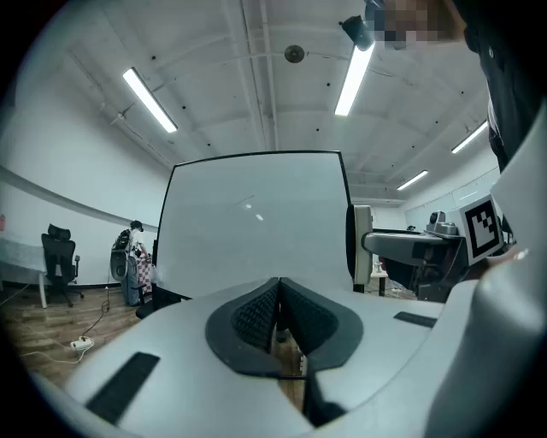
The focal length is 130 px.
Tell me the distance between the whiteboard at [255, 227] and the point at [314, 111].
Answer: Somewhere around 9.4 ft.
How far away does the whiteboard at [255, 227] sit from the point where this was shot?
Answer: Somewhere near 2.3 ft.
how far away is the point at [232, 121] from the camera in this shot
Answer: Its depth is about 7.5 ft.
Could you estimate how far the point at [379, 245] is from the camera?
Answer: 0.4 ft, roughly.
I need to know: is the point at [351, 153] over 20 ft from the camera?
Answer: Nope
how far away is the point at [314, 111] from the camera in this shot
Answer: 7.1 ft, roughly.
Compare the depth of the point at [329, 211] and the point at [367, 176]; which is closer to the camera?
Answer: The point at [329, 211], I think.
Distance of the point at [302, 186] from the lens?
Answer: About 2.4 ft.
